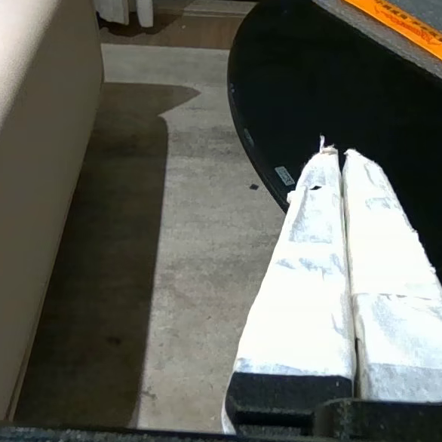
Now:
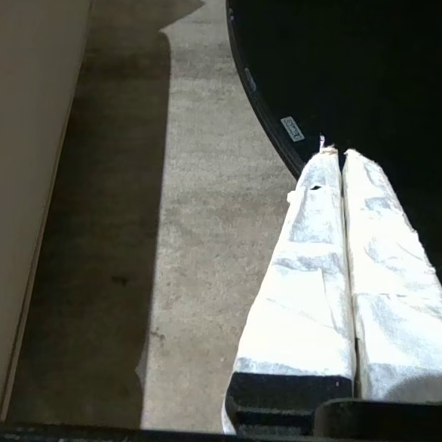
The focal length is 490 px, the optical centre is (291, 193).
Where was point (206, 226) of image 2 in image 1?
[199, 290]
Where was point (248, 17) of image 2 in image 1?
[246, 91]
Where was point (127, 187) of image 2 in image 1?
[124, 253]
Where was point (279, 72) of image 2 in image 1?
[273, 133]
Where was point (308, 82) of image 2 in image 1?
[297, 140]
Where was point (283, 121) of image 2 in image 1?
[277, 170]
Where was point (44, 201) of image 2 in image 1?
[51, 257]
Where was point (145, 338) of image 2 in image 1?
[136, 397]
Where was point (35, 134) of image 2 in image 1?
[50, 195]
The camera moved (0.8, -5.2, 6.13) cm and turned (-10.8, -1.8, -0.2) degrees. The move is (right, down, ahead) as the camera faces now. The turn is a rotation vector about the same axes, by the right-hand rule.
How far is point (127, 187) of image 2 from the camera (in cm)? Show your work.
In image 1: (124, 253)
Lens distortion: small
Without the rotation = (124, 253) rotated by (10.8, 1.8, 0.2) degrees = (142, 160)
Disparity in y = 160 - 187 = -27 px
Pixels from centre = 160 - 193 = -33 px
Depth = (focal length · move down - pixels from centre · move ahead) / disparity = (490 · (-5.2) - (-33) · 6.13) / (-27) = (-2548 - (-202.29)) / (-27) = -2345.71 / (-27) = 86.9 cm
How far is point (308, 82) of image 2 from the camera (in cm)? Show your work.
In image 1: (297, 140)
Lens distortion: small
Without the rotation = (297, 140) rotated by (10.8, 1.8, 0.2) degrees = (313, 43)
Disparity in y = 43 - 82 = -39 px
Pixels from centre = 43 - 193 = -150 px
Depth = (focal length · move down - pixels from centre · move ahead) / disparity = (490 · (-5.2) - (-150) · 6.13) / (-39) = (-2548 - (-919.5)) / (-39) = -1628.5 / (-39) = 41.8 cm
